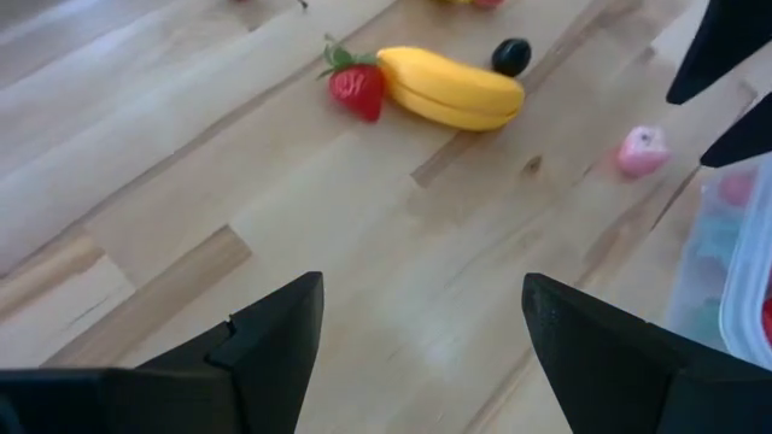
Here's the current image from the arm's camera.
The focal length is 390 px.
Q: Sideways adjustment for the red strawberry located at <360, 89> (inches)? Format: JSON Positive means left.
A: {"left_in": 1}
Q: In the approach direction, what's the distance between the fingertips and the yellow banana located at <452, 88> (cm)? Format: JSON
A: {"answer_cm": 13}
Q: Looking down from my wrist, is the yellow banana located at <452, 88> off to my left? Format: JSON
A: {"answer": false}
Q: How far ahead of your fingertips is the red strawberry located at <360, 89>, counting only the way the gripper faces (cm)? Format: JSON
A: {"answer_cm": 13}
